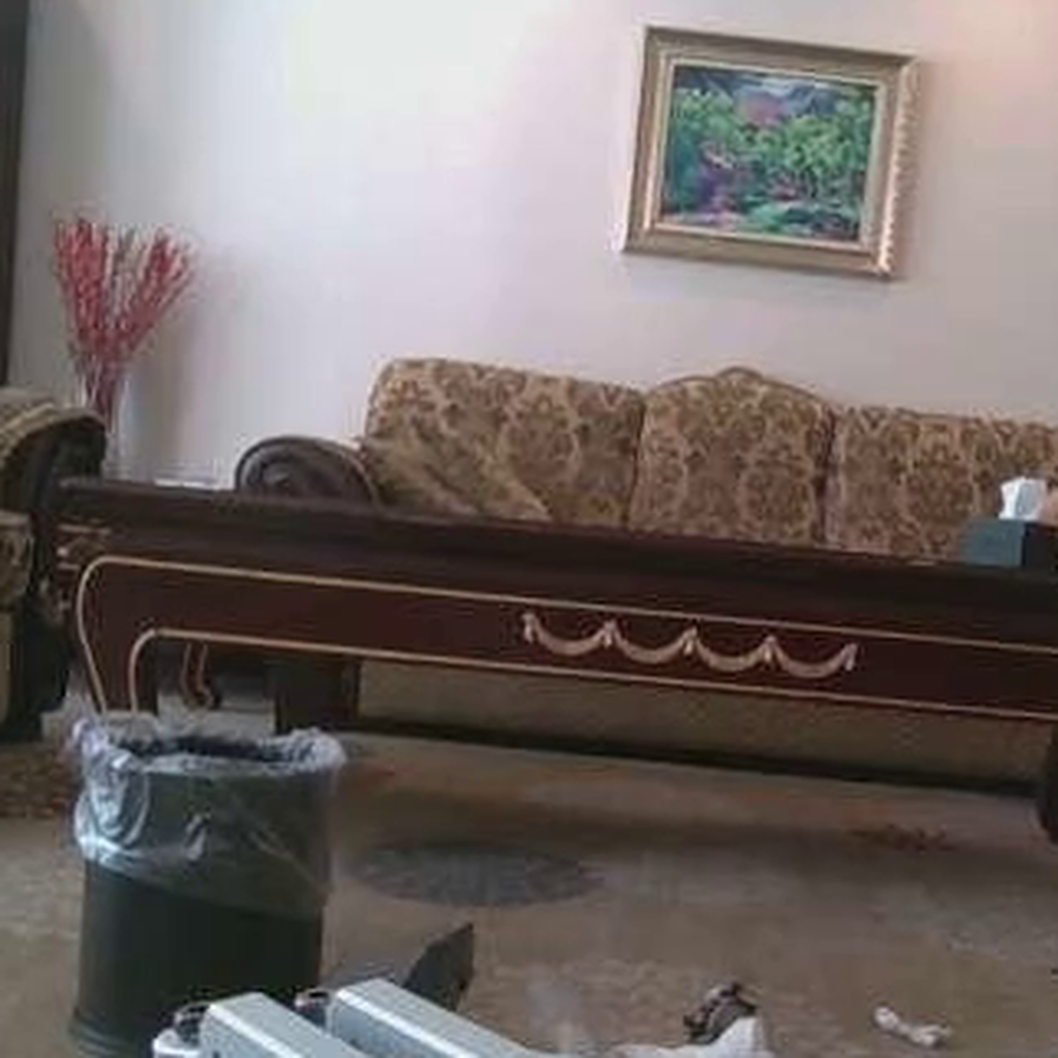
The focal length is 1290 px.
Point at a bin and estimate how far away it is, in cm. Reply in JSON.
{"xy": [202, 882], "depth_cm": 109.6}
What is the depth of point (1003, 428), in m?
3.565
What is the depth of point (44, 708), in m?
2.485
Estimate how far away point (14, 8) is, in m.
3.614
